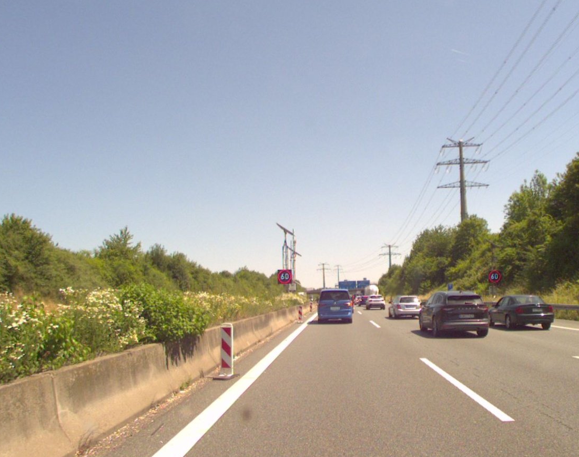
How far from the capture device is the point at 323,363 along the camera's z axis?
1104 cm

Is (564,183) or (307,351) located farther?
(564,183)

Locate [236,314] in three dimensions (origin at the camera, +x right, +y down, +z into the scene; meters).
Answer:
(-1.56, 2.66, 15.58)

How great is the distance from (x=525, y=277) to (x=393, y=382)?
3853 centimetres

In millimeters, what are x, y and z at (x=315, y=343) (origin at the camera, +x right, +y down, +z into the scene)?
(876, 3629, 15885)

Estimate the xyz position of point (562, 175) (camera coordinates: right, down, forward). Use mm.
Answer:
(27857, -5221, 51042)

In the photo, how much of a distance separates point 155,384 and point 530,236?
46876mm

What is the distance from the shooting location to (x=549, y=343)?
13.8 meters

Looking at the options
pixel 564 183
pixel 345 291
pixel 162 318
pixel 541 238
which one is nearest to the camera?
pixel 162 318

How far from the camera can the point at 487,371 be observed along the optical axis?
9.22 meters

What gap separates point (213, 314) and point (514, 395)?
7.32 m

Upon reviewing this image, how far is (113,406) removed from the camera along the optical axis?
19.8ft

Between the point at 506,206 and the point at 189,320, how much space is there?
60.8m

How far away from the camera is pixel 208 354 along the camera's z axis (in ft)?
33.1

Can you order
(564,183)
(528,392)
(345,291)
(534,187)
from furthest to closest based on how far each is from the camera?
(534,187)
(564,183)
(345,291)
(528,392)

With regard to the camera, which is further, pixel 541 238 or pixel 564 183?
pixel 541 238

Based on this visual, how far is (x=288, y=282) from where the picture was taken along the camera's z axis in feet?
131

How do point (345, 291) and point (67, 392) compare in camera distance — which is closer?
point (67, 392)

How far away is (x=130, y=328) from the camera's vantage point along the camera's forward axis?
751cm

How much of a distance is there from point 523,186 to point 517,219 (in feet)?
13.5

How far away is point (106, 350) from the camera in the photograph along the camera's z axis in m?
6.69

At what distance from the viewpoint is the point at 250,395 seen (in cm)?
752

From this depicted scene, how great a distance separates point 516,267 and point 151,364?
48.6m
